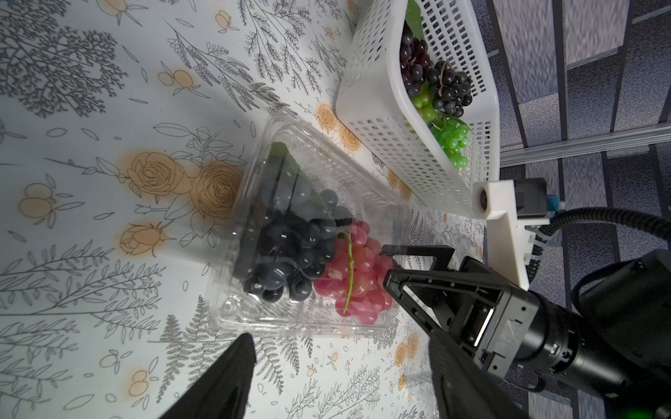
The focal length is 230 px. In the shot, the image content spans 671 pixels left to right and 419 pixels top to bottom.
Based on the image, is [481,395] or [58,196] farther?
[58,196]

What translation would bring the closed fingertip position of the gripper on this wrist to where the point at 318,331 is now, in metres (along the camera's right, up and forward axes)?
(-0.021, -0.069, 0.150)

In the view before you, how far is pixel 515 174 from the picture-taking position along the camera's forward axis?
80.2 centimetres

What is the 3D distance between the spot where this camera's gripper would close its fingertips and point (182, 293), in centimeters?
12.7

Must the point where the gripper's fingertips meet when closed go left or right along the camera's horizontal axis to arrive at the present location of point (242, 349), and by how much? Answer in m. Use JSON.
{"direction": "left", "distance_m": 0.034}

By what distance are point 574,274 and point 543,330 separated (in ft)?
2.10

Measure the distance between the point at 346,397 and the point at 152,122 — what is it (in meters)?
0.31

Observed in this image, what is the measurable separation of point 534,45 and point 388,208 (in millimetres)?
495

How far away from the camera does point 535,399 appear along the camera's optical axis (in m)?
0.59

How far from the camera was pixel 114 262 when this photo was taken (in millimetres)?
138

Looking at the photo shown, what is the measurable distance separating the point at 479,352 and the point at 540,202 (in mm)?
120

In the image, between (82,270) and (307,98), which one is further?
(307,98)

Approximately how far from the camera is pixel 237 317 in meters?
0.19

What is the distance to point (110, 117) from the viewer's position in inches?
5.52

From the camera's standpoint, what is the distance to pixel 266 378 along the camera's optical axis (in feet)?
0.66

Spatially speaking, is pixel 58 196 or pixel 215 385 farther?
pixel 58 196

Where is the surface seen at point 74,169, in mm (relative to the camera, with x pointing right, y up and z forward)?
(-145, 20, 129)

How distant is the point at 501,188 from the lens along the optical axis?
0.19 m

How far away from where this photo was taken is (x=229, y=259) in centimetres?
18.5

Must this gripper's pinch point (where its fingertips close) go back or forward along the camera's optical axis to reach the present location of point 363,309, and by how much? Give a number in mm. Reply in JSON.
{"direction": "forward", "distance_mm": 110}

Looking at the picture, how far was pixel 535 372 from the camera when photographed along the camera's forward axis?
191 mm

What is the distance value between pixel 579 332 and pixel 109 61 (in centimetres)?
36.9

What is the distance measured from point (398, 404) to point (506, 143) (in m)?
0.79

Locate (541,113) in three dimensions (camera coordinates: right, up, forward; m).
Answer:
(0.558, 0.244, 0.647)

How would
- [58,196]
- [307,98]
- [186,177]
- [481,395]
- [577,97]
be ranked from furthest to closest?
[577,97]
[307,98]
[186,177]
[58,196]
[481,395]

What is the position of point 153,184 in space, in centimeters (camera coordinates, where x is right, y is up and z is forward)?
(-12.1, 1.4, 15.3)

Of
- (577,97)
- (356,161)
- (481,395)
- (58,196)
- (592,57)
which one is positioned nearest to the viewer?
(481,395)
